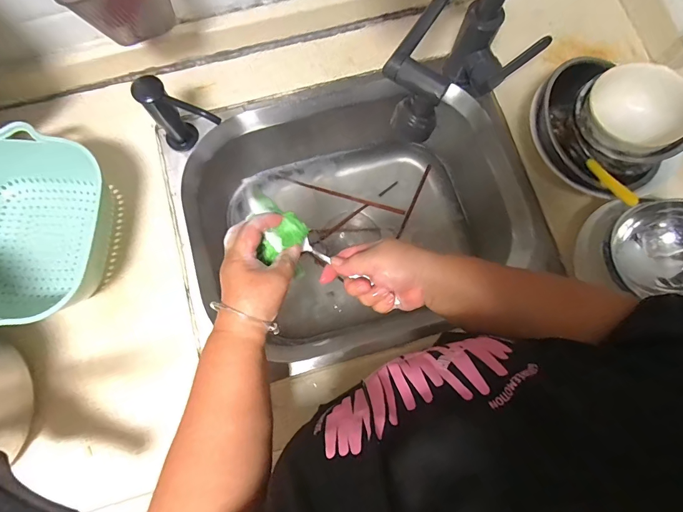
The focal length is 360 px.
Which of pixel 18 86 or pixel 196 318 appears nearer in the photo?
pixel 196 318

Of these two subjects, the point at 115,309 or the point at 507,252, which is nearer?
the point at 115,309

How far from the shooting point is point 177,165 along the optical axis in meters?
0.54

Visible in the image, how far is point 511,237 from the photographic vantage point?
0.53 m

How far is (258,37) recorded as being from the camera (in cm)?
55.6

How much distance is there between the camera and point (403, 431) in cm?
23.6

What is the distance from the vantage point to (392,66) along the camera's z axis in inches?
14.54

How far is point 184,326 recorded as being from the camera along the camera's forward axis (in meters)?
0.47

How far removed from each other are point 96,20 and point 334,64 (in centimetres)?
31.0

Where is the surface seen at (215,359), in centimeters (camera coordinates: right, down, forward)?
(-11.5, 9.5, 33.3)

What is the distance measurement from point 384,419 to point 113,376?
38.1 centimetres

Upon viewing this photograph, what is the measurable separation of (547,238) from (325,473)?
1.452ft

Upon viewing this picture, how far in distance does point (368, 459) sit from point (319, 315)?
41.7cm

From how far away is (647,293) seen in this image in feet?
1.39

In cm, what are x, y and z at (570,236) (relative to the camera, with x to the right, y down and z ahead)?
(31.6, -2.7, 50.2)

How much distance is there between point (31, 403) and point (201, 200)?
0.33 m

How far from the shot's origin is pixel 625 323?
293mm

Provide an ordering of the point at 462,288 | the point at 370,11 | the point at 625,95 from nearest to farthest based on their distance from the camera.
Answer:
1. the point at 462,288
2. the point at 625,95
3. the point at 370,11

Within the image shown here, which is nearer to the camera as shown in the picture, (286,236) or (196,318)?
(286,236)

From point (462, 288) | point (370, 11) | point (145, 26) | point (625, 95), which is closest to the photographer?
point (462, 288)

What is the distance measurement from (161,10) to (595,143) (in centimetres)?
55.0

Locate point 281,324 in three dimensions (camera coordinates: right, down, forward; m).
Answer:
(-0.104, 0.118, 0.627)

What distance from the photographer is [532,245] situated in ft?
1.67
